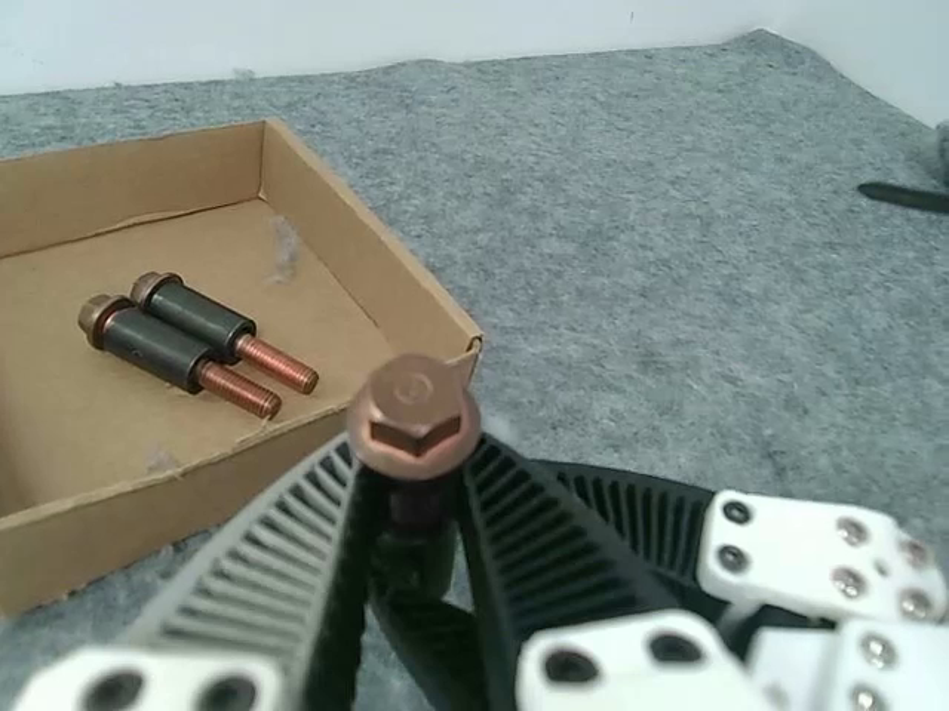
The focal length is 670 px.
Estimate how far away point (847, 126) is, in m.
0.579
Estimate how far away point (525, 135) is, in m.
0.474
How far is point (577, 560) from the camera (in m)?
0.089
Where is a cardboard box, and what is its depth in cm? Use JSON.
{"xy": [186, 203], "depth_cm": 33.5}
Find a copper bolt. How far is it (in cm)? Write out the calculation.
Pixel: (412, 421)
Opposite edges: (360, 458), (463, 385)
Span in the image = sqrt((463 - 360)^2 + (458 - 385)^2) = 126 px
Physical span ≈ 2.0 cm
Depth = focal length * physical span / span in the image = 670 * 2.0 / 126 = 10.6 cm
